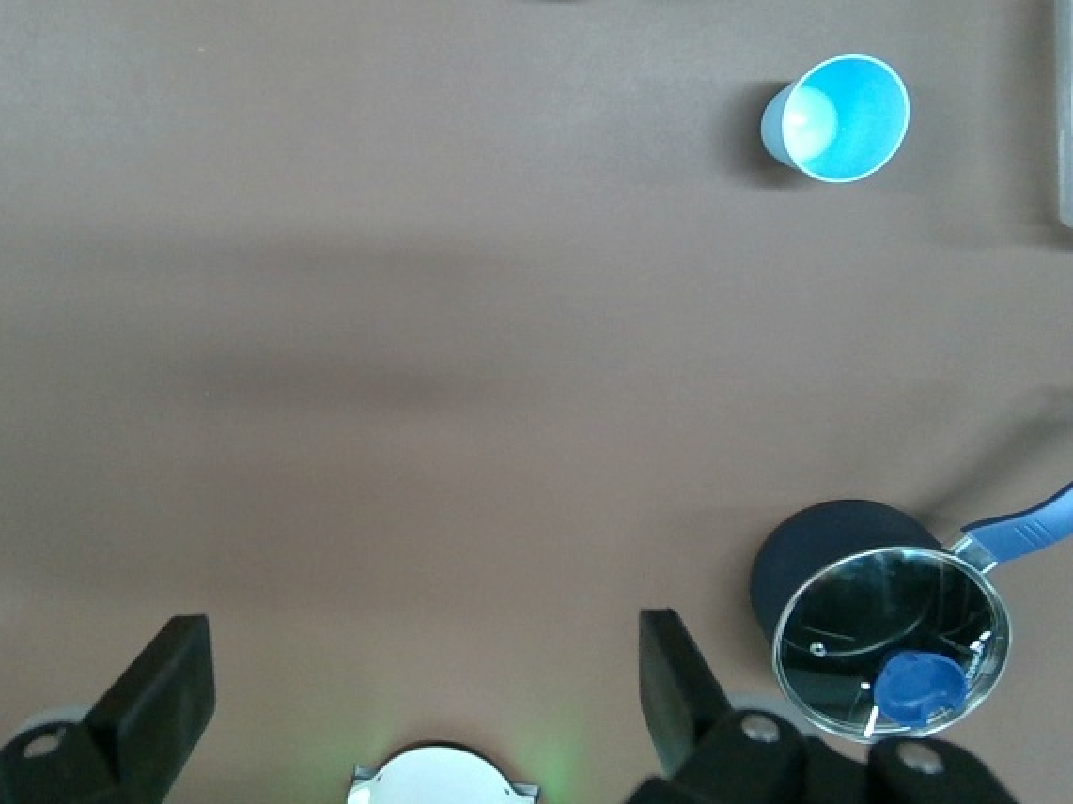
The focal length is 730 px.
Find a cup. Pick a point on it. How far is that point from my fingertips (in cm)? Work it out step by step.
Where the fingertips would meet: pixel (428, 620), depth: about 16.4 cm
Cup: pixel (837, 123), depth: about 51.4 cm
Forward = object depth - fingertip depth = 51.4 - 16.4 = 35.0 cm
Right of the fingertips: about 26.8 cm
Down from the fingertips: about -22.6 cm
Straight-line distance = sqrt(forward^2 + right^2 + down^2) = sqrt(35.0^2 + 26.8^2 + (-22.6)^2) = 49.5 cm
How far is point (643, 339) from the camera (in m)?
0.58
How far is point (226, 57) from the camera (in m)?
0.55
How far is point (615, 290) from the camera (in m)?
0.57
